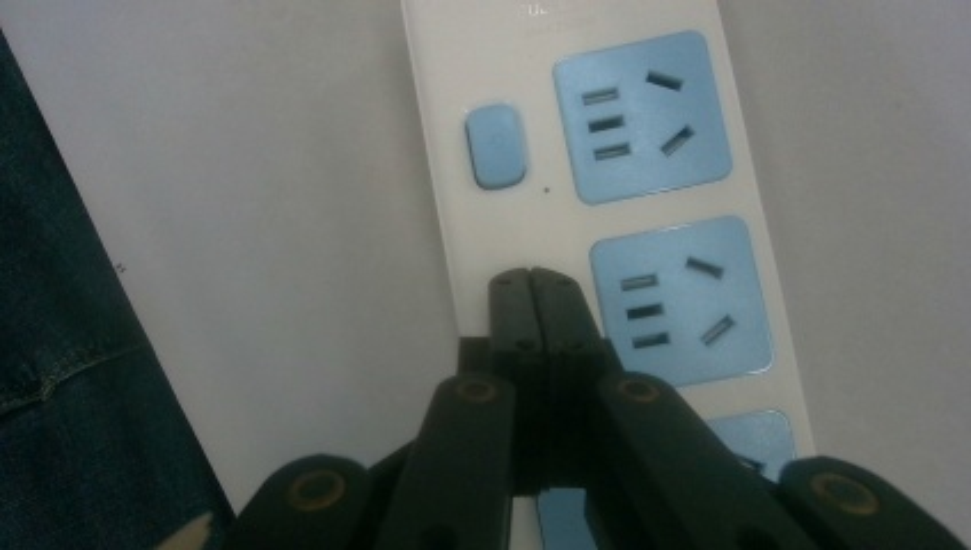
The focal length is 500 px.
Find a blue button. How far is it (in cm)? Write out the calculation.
Location: (495, 145)
Edges: (490, 104), (502, 186)
Size in pixels = sqrt((502 - 490)^2 + (186 - 104)^2) = 83 px
True size: about 1.8 cm
Distance = focal length * true size / size in pixels = 500 * 1.8 / 83 = 10.8 cm
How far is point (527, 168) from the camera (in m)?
0.11
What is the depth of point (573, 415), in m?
0.08
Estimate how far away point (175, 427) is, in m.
0.18
